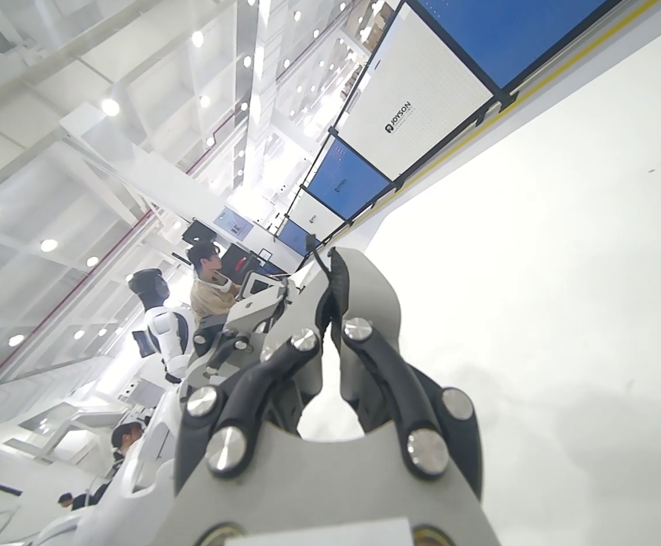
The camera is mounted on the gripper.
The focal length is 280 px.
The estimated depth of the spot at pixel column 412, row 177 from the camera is 298.4 centimeters.
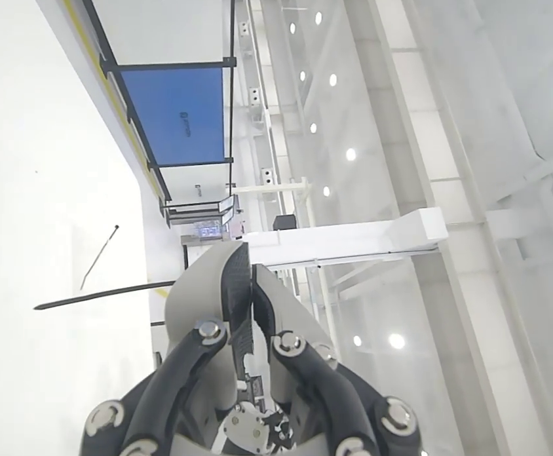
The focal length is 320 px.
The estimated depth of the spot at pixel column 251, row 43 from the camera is 583.0 centimeters.
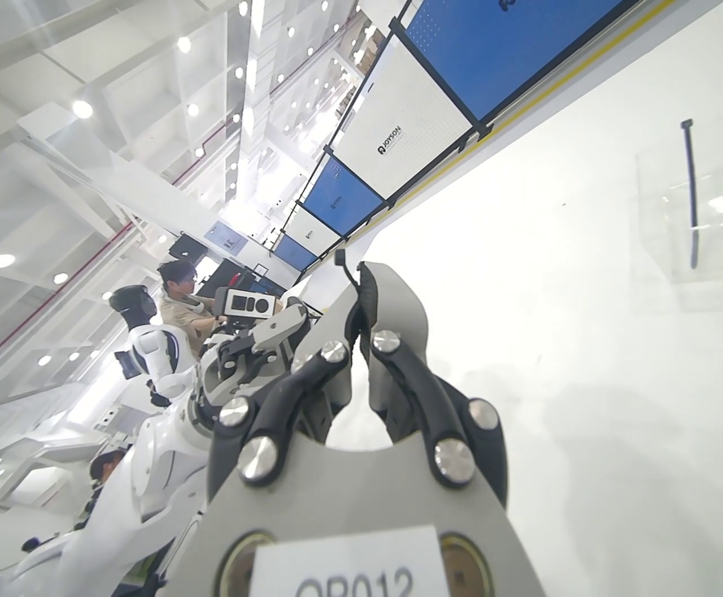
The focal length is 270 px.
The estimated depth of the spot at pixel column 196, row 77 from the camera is 471.6 centimeters.
